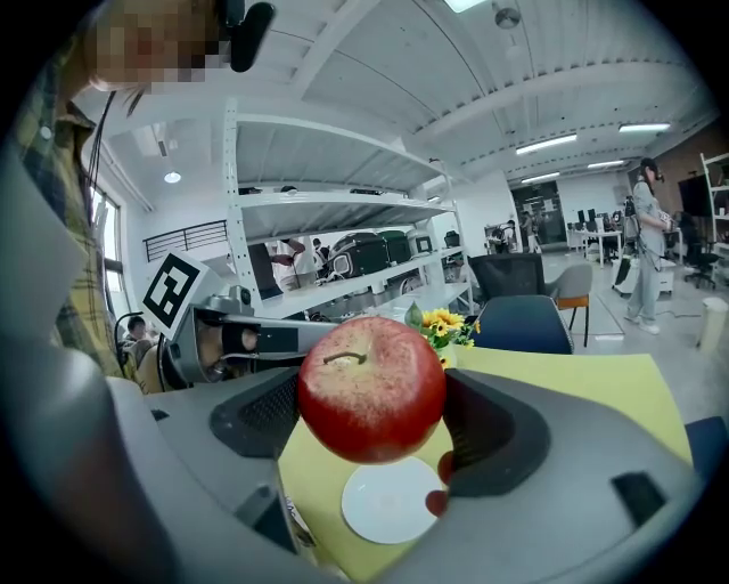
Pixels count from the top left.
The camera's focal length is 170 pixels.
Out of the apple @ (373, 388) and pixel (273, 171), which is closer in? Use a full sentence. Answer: Looking at the apple @ (373, 388) and pixel (273, 171), what sits nearer the lens is the apple @ (373, 388).
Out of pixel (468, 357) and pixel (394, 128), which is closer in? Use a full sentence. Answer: Looking at pixel (468, 357) and pixel (394, 128), what sits nearer the lens is pixel (468, 357).
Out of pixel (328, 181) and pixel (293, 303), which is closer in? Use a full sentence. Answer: Looking at pixel (328, 181) and pixel (293, 303), what sits nearer the lens is pixel (293, 303).
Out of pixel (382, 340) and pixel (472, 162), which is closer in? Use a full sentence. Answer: Looking at pixel (382, 340) and pixel (472, 162), what sits nearer the lens is pixel (382, 340).
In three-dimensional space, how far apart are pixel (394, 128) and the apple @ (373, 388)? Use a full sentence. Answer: distance from pixel (394, 128) to the apple @ (373, 388) is roughly 284.7 centimetres
